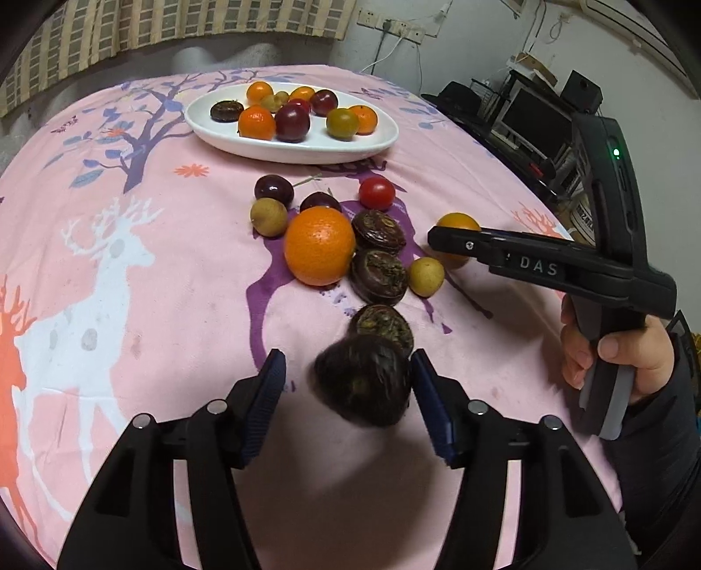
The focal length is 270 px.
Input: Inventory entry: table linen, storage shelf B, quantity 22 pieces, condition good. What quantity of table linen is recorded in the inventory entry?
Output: 22 pieces
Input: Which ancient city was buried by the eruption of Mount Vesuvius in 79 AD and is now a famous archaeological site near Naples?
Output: Pompeii
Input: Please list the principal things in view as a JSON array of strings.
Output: ["pink patterned tablecloth", "white oval dish", "oranges", "small red fruit", "dark purple fruit", "small yellow-green fruit", "dark brown mushroom-like items", "black gripper", "handheld device", "hand", "curtain", "wall sockets", "monitor"]
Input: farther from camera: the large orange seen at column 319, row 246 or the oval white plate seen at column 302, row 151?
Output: I think the oval white plate.
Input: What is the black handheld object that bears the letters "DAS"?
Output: It is a handheld gripper device.
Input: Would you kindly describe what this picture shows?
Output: The picture shows a table with a pink patterned tablecloth on which assorted small produce lies both loose and on a white dish, while a black gripper is in the foreground and a hand holds another device at the right.
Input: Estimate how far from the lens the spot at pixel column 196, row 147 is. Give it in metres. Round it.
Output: I'd say 0.22 m.
